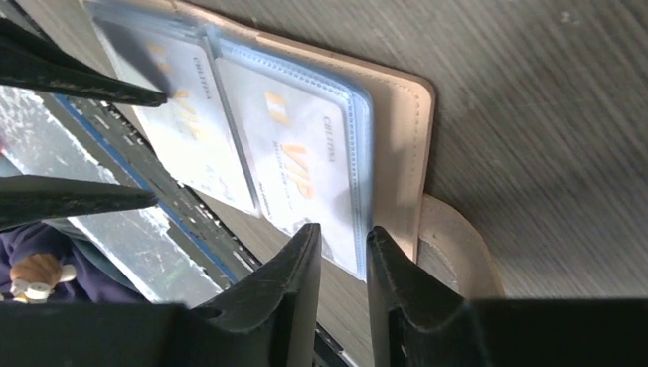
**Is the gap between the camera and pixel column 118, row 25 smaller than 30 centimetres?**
yes

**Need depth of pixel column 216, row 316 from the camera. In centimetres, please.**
Estimated at 7.3 centimetres.

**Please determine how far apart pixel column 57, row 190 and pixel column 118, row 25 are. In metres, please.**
Around 0.066 metres.

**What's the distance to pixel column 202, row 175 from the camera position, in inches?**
8.5 inches.

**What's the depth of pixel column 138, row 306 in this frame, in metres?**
I'd estimate 0.035 metres.

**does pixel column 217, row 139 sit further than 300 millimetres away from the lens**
no

